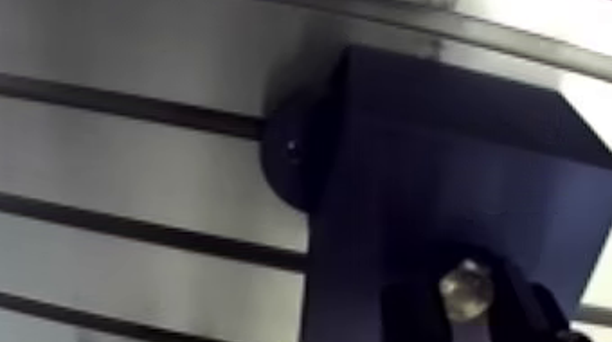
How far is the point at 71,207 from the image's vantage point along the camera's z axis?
265 millimetres

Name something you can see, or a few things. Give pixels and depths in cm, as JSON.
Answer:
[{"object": "dark blue block", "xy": [456, 186], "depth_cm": 16.7}]

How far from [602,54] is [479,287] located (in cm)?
10.6

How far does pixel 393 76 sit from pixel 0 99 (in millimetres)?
146

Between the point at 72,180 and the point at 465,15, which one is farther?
the point at 72,180

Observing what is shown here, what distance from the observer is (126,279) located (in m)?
0.27

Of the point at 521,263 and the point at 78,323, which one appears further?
the point at 78,323

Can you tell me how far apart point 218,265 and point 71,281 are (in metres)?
0.07

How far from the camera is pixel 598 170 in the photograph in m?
0.16

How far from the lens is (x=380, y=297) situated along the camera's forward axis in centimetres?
16.6

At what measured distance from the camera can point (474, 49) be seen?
22.4 cm

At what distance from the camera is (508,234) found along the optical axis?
0.17 m

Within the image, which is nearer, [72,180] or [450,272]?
[450,272]

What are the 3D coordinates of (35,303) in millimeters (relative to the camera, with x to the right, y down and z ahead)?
(-121, 57, 286)

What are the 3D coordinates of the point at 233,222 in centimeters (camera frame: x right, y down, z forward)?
(-2.7, 1.9, 25.6)

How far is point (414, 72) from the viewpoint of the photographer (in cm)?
20.7

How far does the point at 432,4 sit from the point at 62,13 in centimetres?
12.6

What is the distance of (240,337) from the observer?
27.8 cm
